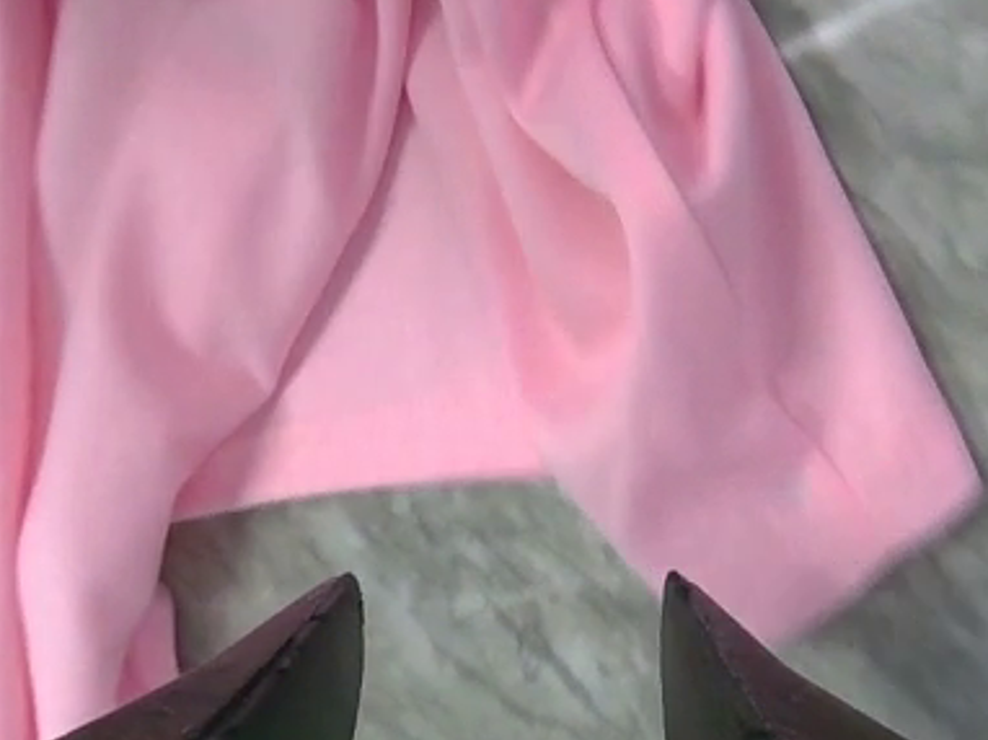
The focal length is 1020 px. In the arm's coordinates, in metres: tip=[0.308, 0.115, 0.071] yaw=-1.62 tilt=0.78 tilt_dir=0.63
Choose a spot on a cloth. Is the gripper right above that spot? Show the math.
Cloth: at (334, 172)
Where the gripper would land: (611, 537)
Gap right in the image ≈ -0.069 m
Gap up in the image ≈ 0.060 m
Image right, in the arm's axes = (cos(yaw), sin(yaw)) = (cos(-1.62), sin(-1.62)) = (-0.049, -0.999)
Image up, in the arm's axes = (-sin(yaw), cos(yaw)) = (0.999, -0.049)
Move = gap right · image right + gap up · image up = -0.069 · (-0.049, -0.999) + 0.060 · (0.999, -0.049) = (0.063, 0.066) m
New position = tip + move = (0.308, 0.115) + (0.063, 0.066) = (0.371, 0.181) m
Length of the move = √(0.063² + 0.066²) = 0.091 m
Lined up (within 0.02 m)? 0.091 ≥ 0.02, so no
